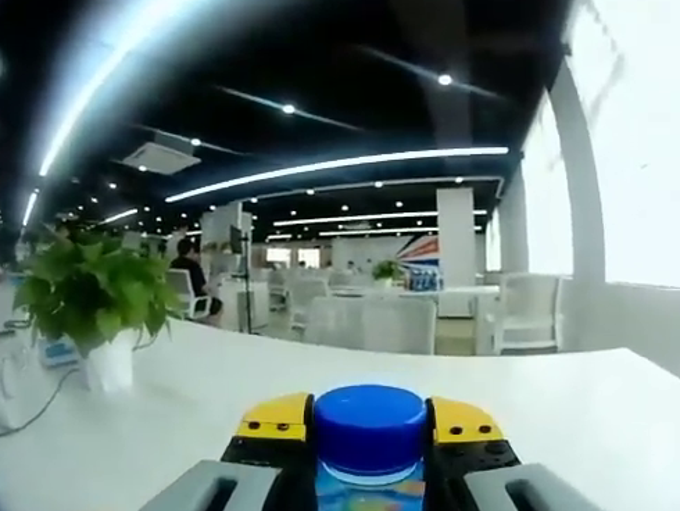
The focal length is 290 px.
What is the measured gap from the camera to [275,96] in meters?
2.740

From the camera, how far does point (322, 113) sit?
120.35 inches

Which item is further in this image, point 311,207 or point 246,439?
point 311,207

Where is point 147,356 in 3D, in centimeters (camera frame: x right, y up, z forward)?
(-56.9, -28.8, 69.0)

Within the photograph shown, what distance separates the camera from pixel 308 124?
3.268m

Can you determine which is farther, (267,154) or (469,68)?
(267,154)

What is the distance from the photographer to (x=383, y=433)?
0.248 feet

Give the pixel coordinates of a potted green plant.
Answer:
(89, 295)

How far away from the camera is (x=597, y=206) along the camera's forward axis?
4.628ft

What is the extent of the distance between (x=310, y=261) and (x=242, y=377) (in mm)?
4276

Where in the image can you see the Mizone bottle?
(369,503)

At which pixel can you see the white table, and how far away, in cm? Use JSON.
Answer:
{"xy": [582, 426], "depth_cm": 27.6}

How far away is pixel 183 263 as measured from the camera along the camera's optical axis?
3.343 meters

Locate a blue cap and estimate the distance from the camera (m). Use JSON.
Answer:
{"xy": [369, 425], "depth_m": 0.077}

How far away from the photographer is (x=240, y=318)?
152.28 inches

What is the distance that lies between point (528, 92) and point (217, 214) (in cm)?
507.3

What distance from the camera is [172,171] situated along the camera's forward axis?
379.7 cm

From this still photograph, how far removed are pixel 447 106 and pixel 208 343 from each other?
10.445 feet

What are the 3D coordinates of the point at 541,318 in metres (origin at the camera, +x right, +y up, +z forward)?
(1.323, -0.426, 1.584)

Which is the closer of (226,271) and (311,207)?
(226,271)

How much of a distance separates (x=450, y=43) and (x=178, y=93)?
2.744m
